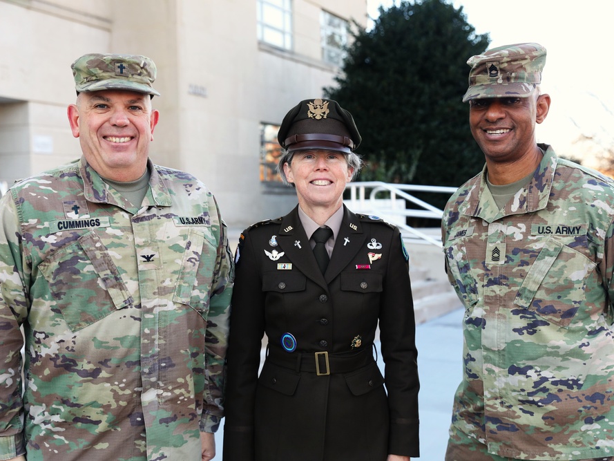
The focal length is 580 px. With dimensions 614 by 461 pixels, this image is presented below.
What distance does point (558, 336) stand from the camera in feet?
7.36

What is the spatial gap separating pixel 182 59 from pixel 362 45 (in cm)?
401

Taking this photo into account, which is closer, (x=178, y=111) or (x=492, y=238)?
(x=492, y=238)

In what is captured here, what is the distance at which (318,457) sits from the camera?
2.31 m

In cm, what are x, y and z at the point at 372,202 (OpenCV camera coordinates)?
(100, -43, 884)

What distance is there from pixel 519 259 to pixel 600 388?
569 millimetres

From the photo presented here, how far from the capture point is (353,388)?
2.33m

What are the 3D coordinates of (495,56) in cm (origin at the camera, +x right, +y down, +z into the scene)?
(75, -69, 232)

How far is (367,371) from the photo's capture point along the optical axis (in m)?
2.40

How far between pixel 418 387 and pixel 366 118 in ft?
32.3

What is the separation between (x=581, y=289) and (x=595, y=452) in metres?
0.61

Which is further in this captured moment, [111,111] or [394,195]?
[394,195]

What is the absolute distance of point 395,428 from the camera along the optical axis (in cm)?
237

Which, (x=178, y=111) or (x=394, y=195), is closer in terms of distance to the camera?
(x=394, y=195)

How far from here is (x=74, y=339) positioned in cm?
211

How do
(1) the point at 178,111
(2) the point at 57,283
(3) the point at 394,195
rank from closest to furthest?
(2) the point at 57,283, (3) the point at 394,195, (1) the point at 178,111

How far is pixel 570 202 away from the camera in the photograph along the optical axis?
230 cm

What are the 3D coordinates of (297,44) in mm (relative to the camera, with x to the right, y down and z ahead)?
(-227, -4376, 13703)

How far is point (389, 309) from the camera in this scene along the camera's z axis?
7.97ft

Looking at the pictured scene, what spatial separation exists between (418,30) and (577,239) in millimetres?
10324

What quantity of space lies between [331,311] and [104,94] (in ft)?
3.99

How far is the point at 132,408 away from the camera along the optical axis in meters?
2.17

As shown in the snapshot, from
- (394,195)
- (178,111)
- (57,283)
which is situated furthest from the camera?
(178,111)
